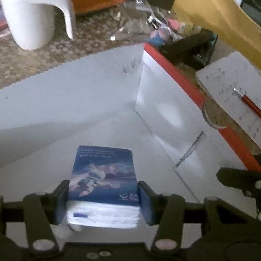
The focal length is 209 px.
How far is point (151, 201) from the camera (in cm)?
10.2
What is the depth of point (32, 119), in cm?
20.1
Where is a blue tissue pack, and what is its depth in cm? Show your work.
Pixel: (103, 178)
Endpoints: (69, 184), (137, 189)
Size in the image = sqrt((137 - 69)**2 + (189 - 184)**2) = 68 px
True size ~ 4.5 cm
Depth = focal length * true size / size in the image = 209 * 4.5 / 68 = 13.8 cm
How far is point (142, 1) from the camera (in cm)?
41.2
